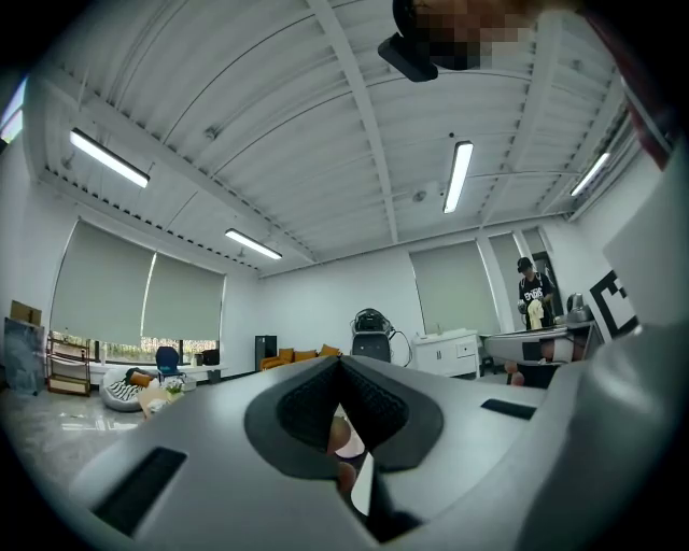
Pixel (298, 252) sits 312 cm from the camera.
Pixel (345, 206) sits 226 cm from the camera.
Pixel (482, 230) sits 268 cm from the camera.
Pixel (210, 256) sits 299 cm from the camera.
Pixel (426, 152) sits 142 cm from the camera.
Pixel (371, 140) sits 116 cm from the camera.
